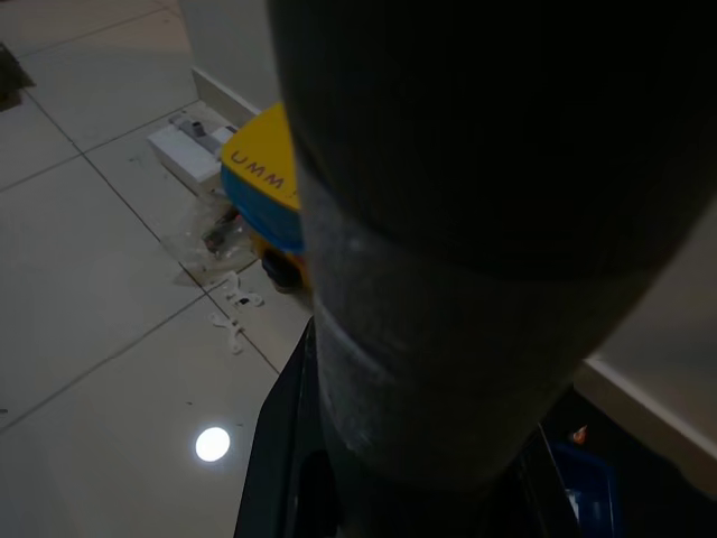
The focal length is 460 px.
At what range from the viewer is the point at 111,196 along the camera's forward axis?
99.9cm

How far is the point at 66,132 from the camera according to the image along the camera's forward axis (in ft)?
3.660

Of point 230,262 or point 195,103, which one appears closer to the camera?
point 230,262

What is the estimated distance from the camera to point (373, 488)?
0.204 feet

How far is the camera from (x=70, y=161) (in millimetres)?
1058

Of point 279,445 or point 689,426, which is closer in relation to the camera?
point 279,445

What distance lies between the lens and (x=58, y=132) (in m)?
1.114

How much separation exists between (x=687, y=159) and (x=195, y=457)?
78.3cm

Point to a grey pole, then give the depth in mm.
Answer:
(449,336), 46 mm

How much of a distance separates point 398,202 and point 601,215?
1.9 centimetres

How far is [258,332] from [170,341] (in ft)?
0.510

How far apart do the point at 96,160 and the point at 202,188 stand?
325 mm

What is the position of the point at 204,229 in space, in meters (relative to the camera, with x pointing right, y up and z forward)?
(-0.332, 0.080, 0.956)

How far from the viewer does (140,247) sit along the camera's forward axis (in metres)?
0.925

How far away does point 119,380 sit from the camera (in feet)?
2.530

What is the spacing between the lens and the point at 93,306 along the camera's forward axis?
846 millimetres

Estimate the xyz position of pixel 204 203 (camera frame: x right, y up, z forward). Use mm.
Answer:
(-342, 139, 985)
